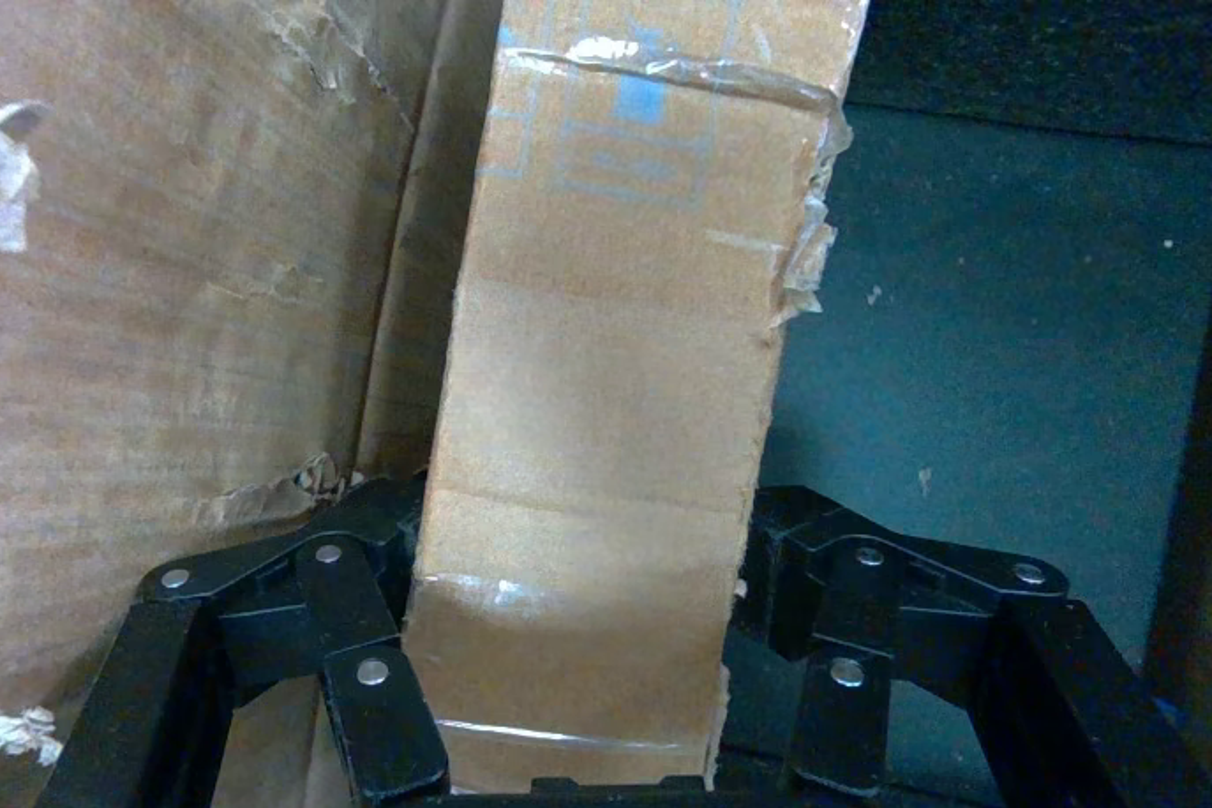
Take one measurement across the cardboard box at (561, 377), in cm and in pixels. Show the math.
Physical span ~ 5.3 cm
Endpoints: (449, 358), (768, 412)
Span in pixels = sqrt((768 - 449)**2 + (412 - 358)**2) = 324 px
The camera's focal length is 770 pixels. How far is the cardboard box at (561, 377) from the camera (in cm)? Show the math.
Distance from the camera = focal length * physical span / span in pixels = 770 * 5.3 / 324 = 12.6 cm
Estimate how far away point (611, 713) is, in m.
0.131
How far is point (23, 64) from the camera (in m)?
0.083
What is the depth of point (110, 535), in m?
0.111
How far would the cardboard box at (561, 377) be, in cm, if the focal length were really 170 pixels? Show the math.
Distance from the camera = focal length * physical span / span in pixels = 170 * 5.3 / 324 = 2.8 cm
